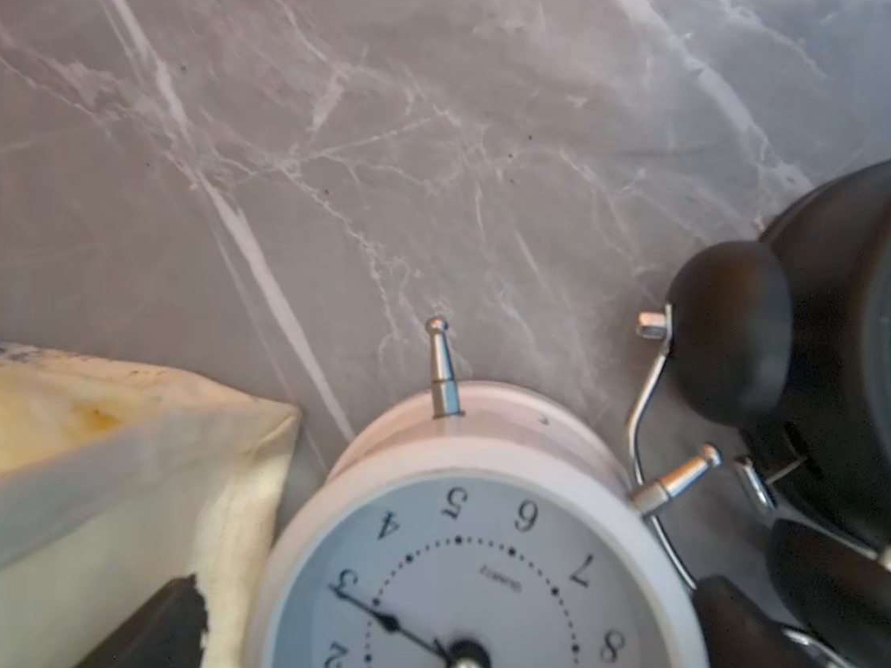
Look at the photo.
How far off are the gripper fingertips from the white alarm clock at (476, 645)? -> 0.007 m
